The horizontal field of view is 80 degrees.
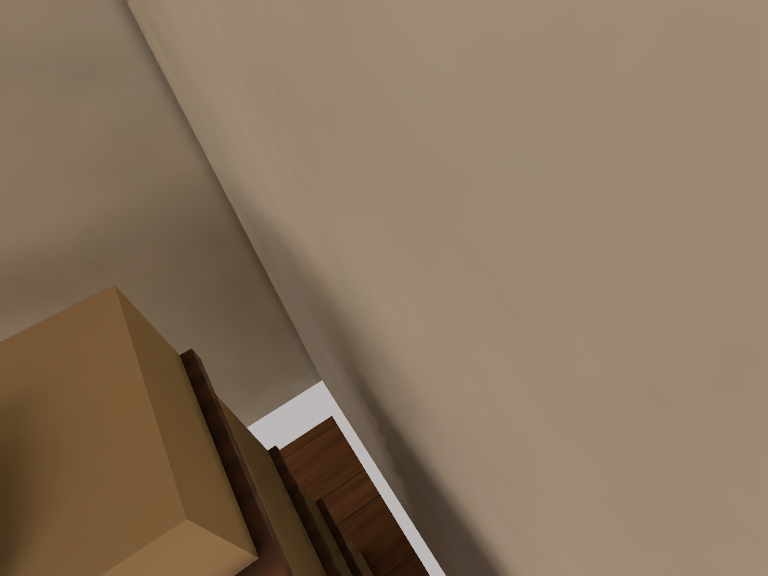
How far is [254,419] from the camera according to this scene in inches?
88.24

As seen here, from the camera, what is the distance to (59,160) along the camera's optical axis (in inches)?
44.96

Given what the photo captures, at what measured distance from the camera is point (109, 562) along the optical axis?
0.37 meters

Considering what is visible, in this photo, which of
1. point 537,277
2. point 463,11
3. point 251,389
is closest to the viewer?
point 463,11

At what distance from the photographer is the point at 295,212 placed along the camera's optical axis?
0.55 metres

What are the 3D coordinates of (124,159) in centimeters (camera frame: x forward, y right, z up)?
(122.1, -68.7, 34.0)

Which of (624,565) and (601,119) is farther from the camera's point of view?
(624,565)

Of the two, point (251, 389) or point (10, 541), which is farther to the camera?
point (251, 389)

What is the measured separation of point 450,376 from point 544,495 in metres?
0.10

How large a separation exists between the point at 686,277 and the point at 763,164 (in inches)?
1.41

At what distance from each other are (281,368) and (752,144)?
213.5 cm

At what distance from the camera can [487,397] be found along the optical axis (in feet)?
0.97

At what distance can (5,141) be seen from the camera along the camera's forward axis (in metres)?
1.06

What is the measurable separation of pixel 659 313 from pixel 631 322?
0.041 feet

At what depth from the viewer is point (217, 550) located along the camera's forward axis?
44.6 cm

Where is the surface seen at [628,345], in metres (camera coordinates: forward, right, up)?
(0.151, 0.080, -0.019)

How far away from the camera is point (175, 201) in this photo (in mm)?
1366

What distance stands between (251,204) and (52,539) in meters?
0.67

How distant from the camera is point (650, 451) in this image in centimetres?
17.1

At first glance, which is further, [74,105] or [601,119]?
[74,105]

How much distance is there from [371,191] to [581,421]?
17.3cm

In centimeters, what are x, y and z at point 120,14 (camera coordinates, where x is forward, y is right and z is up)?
(103.5, -59.2, 61.4)

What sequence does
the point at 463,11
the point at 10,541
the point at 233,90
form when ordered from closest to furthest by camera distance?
the point at 463,11
the point at 10,541
the point at 233,90
